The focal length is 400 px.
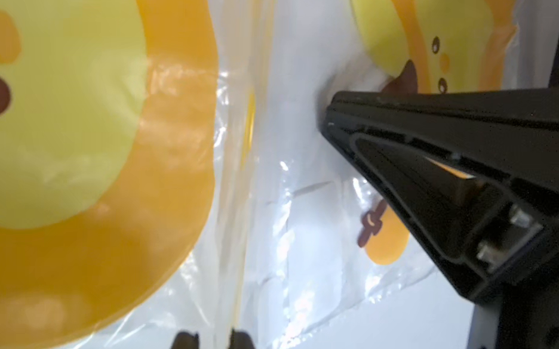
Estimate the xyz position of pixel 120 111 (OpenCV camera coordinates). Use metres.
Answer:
(-0.045, -0.017, 0.107)

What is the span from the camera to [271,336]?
176 millimetres

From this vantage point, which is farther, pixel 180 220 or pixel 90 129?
pixel 180 220

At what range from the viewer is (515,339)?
14.3cm

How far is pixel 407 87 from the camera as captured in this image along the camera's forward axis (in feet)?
0.621

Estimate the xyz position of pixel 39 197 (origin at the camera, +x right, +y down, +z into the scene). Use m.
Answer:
(-0.065, 0.006, 0.101)

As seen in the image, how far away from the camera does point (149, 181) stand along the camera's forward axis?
121 millimetres

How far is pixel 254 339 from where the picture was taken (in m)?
0.170

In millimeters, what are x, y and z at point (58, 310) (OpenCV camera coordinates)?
(-65, 37, 113)

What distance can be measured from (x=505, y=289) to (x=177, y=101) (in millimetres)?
122

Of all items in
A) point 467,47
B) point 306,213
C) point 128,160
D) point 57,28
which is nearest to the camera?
point 57,28

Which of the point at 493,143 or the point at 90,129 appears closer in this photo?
the point at 90,129

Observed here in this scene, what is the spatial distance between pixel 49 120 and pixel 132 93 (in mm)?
23

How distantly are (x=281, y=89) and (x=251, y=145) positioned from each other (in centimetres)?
2.2

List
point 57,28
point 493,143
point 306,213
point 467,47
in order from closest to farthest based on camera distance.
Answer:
point 57,28
point 493,143
point 306,213
point 467,47

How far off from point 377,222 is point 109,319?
12.7 centimetres

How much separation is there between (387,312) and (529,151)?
12.1 cm

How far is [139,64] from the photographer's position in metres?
0.105

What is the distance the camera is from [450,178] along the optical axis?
17.4 cm

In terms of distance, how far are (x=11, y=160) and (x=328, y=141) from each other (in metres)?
0.114

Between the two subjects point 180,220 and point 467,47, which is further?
point 467,47

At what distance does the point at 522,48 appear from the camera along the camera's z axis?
0.247 m

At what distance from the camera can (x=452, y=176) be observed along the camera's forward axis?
0.175 meters
